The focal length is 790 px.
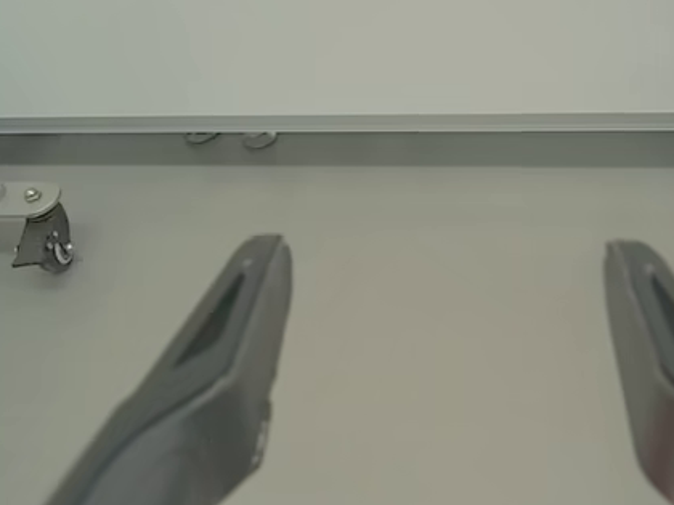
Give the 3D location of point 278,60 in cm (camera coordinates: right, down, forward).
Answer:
(-5.4, -18.6, 76.4)

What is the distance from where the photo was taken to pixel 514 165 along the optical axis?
81.3cm

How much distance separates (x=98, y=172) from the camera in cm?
94.6

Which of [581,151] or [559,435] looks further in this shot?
[581,151]

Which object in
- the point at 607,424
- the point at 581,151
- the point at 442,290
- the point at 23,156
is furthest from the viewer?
the point at 23,156

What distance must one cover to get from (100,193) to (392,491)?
51.7 cm

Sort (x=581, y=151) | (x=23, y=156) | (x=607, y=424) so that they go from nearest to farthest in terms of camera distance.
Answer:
(x=607, y=424) < (x=581, y=151) < (x=23, y=156)

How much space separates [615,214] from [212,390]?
0.71 meters

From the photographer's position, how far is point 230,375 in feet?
0.28

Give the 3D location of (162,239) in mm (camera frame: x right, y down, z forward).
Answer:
(-177, -15, 837)

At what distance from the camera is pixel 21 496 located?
0.64 metres

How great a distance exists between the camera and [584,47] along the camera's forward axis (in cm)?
67.5

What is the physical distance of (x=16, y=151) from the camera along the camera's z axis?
1009 millimetres

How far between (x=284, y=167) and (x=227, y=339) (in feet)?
2.63

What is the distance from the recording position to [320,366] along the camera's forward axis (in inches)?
26.60

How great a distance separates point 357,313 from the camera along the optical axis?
2.330 feet

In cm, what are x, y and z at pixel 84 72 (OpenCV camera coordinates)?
(-25.4, -18.4, 82.9)

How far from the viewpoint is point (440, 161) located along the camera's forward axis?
841 mm

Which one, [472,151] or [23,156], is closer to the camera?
[472,151]

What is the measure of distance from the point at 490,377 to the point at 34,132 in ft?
1.97

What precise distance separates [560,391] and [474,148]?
330 mm

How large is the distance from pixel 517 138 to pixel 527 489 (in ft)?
1.37

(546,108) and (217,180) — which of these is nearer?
(546,108)
